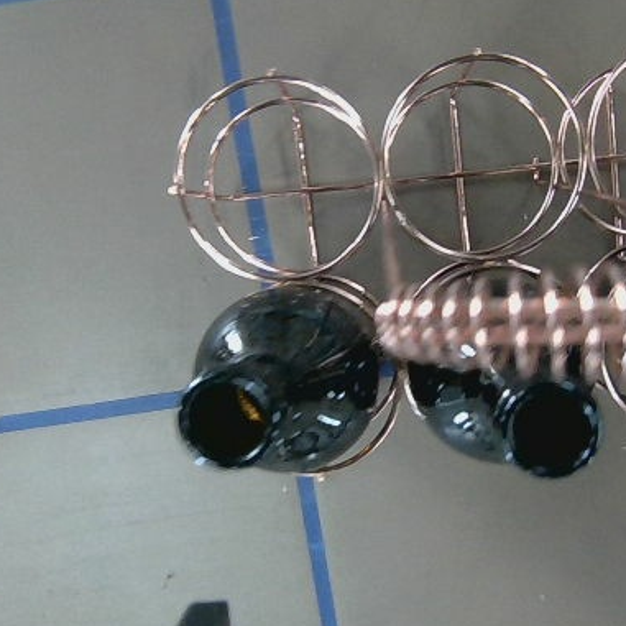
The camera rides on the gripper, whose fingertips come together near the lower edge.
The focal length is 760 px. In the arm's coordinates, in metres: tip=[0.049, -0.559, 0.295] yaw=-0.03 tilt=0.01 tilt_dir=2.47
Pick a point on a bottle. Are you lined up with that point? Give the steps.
Bottle: at (278, 398)
Where the gripper would land: (426, 387)
Error right in the picture ~ -0.043 m
Error up in the picture ~ 0.040 m
Picture right, in the arm's axes = (cos(yaw), sin(yaw)) = (cos(-0.03), sin(-0.03)) = (1.000, -0.030)
Picture up, in the arm's axes = (-sin(yaw), cos(yaw)) = (0.030, 1.000)
Move = error right * picture right + error up * picture up = -0.043 * (1.000, -0.030) + 0.040 * (0.030, 1.000) = (-0.042, 0.041) m
Goal = tip + move = (0.049, -0.559) + (-0.042, 0.041) = (0.007, -0.518) m
Distance to move = sqrt((-0.042)**2 + 0.041**2) = 0.059 m
Lined up (within 0.02 m)? 0.059 >= 0.02, so no
